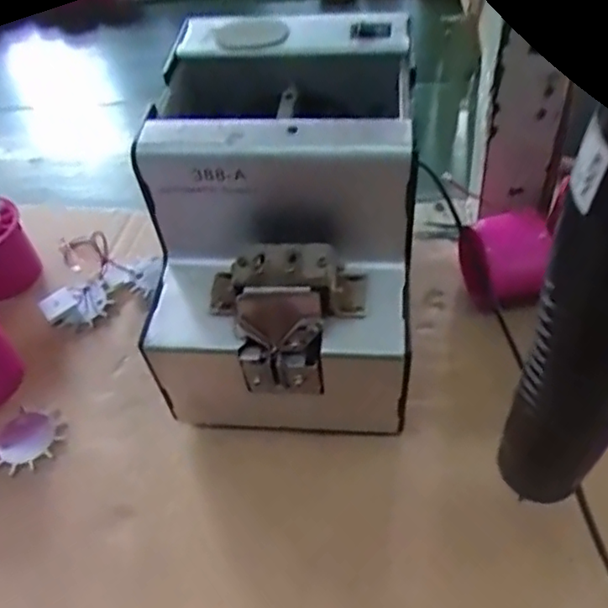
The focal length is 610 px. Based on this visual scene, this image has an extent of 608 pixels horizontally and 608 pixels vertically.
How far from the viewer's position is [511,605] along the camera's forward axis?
0.885 feet

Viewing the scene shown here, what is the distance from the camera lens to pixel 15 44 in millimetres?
691

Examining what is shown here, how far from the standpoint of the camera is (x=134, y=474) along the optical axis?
0.334m

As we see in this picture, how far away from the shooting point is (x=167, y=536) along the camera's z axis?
0.316 metres

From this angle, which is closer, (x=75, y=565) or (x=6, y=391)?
(x=75, y=565)

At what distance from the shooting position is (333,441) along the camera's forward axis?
1.091 ft

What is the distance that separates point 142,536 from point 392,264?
18.9 cm

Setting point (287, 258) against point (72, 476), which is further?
point (72, 476)

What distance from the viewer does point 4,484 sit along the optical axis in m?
0.335

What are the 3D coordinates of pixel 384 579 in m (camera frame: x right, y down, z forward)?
(0.037, 0.127, 0.282)

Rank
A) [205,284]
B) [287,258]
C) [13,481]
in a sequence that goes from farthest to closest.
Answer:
[13,481]
[205,284]
[287,258]

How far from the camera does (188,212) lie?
0.946 ft

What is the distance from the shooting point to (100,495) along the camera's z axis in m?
0.330

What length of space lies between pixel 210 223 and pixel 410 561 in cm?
18.5

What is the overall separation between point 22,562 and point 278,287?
0.642ft

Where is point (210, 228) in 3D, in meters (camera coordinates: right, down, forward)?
(-0.045, -0.036, 0.297)

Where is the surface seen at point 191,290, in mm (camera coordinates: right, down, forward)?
(-56, -6, 305)

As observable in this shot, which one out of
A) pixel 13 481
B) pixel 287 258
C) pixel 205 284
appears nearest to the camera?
pixel 287 258

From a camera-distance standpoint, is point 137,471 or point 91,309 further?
point 91,309

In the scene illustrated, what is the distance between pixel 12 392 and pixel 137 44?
21.17 inches

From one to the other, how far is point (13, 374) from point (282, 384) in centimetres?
17.7

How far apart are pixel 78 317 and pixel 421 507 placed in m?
0.246

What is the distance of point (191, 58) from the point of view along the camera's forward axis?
0.319 metres
